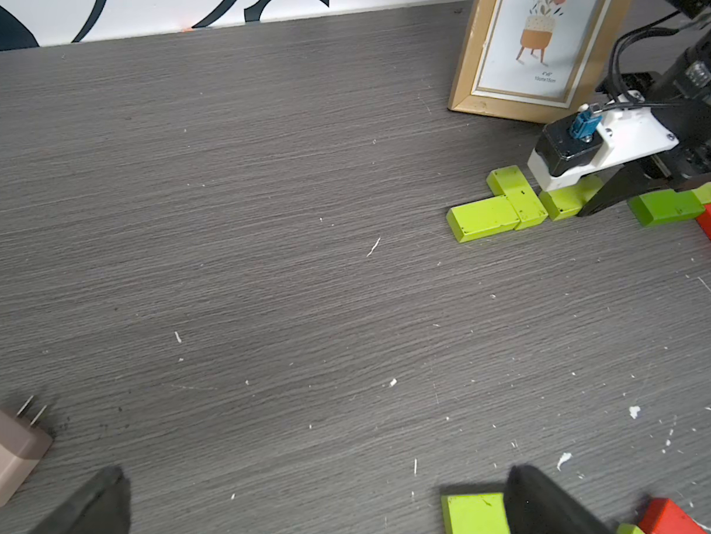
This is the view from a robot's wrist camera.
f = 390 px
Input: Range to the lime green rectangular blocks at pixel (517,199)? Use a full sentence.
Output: The lime green rectangular blocks at pixel (517,199) lies at roughly 0.394 m from the camera.
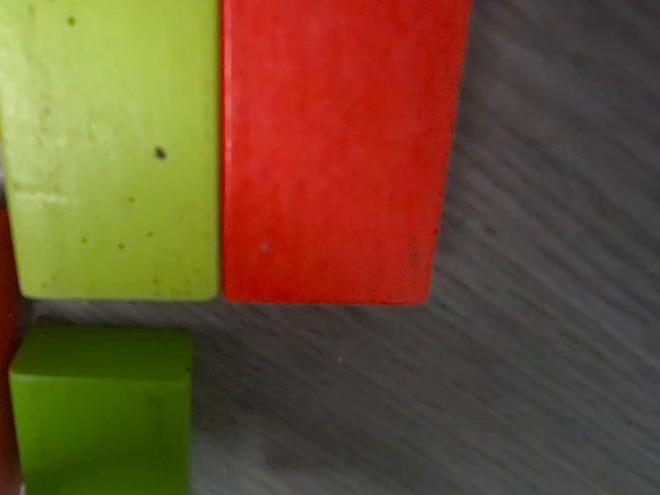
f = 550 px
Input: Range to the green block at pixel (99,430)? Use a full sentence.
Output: The green block at pixel (99,430) lies at roughly 0.084 m from the camera.
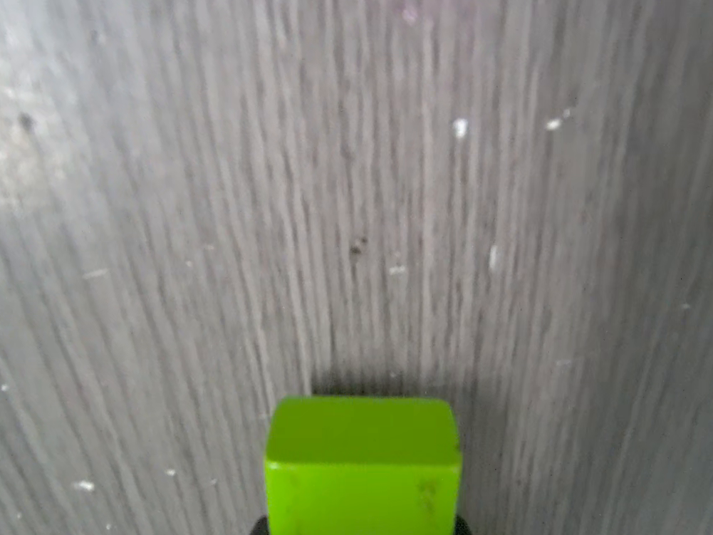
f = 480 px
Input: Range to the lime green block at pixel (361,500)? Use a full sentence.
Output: The lime green block at pixel (361,500) lies at roughly 0.072 m from the camera.
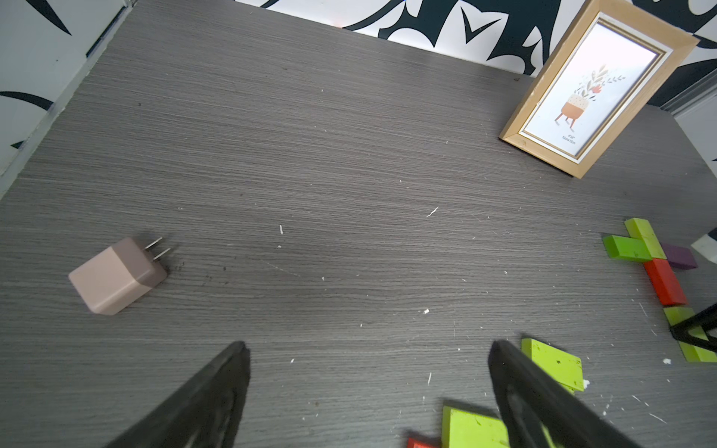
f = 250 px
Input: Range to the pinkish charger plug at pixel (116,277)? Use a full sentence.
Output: The pinkish charger plug at pixel (116,277) lies at roughly 0.198 m from the camera.
